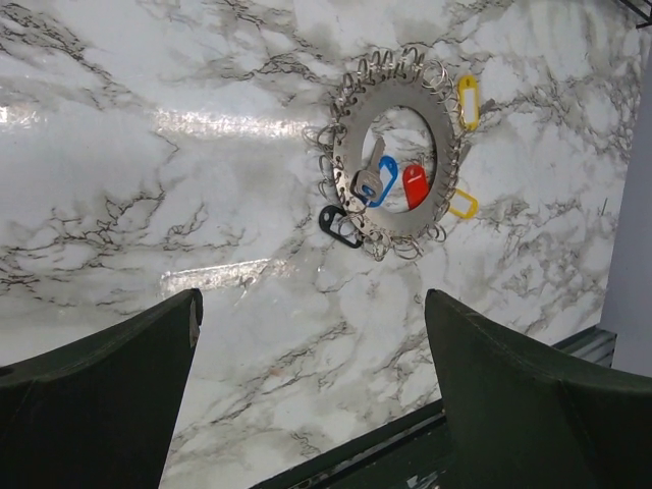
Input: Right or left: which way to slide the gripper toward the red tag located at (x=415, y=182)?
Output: Right.
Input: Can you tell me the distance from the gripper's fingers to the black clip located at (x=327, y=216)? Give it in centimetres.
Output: 15.6 cm.
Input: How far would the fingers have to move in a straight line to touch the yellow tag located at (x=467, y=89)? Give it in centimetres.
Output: 30.0 cm.
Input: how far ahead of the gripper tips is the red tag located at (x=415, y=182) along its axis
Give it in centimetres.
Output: 18.3 cm.
